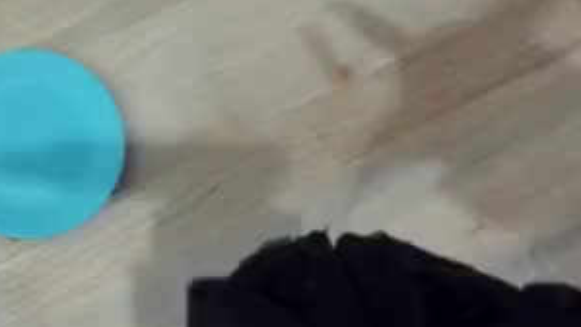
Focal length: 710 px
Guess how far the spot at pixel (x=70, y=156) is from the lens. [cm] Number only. 41.4
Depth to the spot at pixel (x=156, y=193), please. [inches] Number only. 17.0
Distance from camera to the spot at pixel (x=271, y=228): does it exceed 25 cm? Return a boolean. True
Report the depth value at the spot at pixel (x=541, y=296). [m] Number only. 0.173
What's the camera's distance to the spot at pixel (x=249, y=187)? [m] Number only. 0.445
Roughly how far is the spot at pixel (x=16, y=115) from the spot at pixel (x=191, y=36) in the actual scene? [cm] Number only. 11.9
